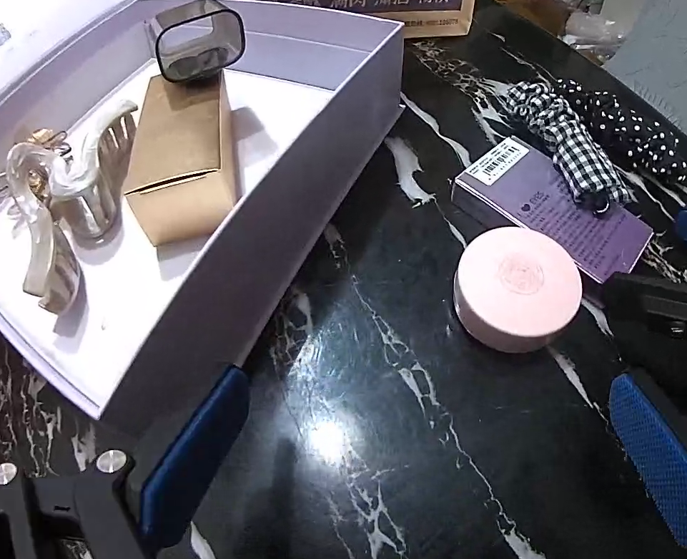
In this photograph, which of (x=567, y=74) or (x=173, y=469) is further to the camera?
(x=567, y=74)

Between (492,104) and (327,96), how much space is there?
0.104 meters

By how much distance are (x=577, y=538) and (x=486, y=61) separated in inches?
11.82

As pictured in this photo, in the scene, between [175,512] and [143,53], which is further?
[143,53]

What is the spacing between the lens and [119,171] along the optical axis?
0.715 feet

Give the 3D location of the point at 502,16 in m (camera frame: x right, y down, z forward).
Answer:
(0.136, -0.236, 0.324)

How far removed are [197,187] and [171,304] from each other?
0.224ft

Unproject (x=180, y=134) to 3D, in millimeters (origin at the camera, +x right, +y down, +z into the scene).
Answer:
(-76, -63, 183)

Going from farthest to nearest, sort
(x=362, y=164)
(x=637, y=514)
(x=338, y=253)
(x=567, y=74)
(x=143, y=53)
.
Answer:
(x=143, y=53), (x=567, y=74), (x=362, y=164), (x=338, y=253), (x=637, y=514)

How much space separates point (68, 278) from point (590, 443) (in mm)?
228

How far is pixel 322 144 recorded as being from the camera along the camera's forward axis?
16.9 cm

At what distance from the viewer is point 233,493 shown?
14.3 centimetres

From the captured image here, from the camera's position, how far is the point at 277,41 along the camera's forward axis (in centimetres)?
24.4

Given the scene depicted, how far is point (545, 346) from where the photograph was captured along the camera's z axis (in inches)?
6.42

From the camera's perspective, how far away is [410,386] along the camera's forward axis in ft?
0.525

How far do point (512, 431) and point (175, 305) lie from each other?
0.122m

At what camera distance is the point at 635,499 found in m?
0.124

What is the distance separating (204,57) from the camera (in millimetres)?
191

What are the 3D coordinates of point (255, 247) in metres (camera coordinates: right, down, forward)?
(-0.031, -0.011, 0.151)

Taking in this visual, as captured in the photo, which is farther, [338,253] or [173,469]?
[338,253]

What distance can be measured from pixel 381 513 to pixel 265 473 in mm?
43

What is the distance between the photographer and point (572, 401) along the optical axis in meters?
0.149

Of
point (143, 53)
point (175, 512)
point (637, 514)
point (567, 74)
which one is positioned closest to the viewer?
point (175, 512)
